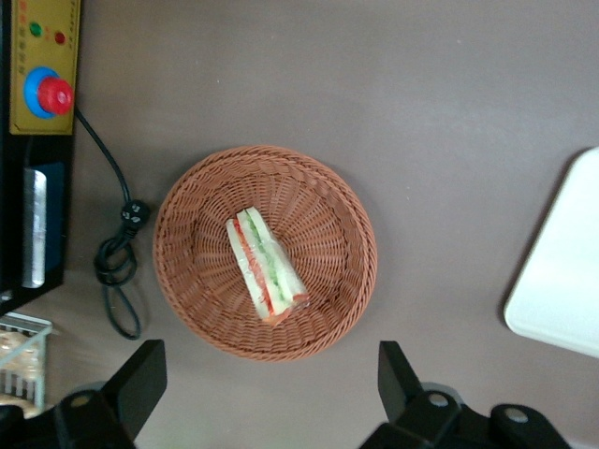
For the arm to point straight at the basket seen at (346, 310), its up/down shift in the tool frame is 10.6 centimetres down.
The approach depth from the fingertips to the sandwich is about 26.3 centimetres.
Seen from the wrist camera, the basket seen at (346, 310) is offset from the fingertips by 7.3 centimetres right.
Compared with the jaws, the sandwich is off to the left.
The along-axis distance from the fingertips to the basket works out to 30.4 centimetres.
